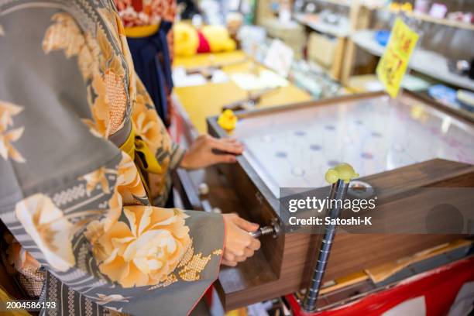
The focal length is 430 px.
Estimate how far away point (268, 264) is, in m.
1.232
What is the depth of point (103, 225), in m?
0.958
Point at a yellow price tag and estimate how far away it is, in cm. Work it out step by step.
Pixel: (396, 56)
Endpoints: (387, 92), (405, 24)
Size in the image = √((405 - 387)² + (92 - 24)²) = 70 px
Actual size ≈ 25.0 cm
Distance = focal length · actual size / size in the image = 430 · 25.0 / 70 = 153.6 cm
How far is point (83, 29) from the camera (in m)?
0.929
